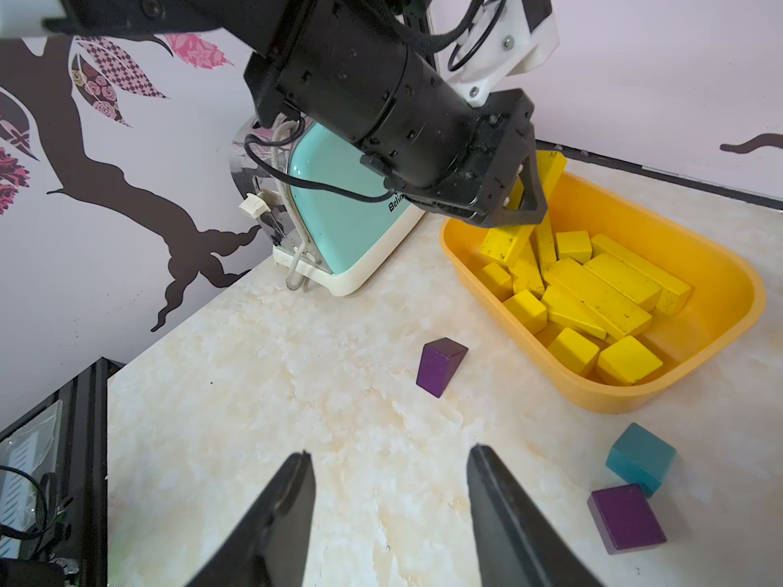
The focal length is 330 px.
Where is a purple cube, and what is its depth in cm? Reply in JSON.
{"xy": [627, 524], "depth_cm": 20.6}
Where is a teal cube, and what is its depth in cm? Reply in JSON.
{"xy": [640, 458], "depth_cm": 22.1}
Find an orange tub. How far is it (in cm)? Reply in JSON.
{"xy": [686, 337], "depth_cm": 28.5}
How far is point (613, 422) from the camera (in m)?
0.267
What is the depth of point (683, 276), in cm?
29.2
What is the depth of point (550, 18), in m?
0.215
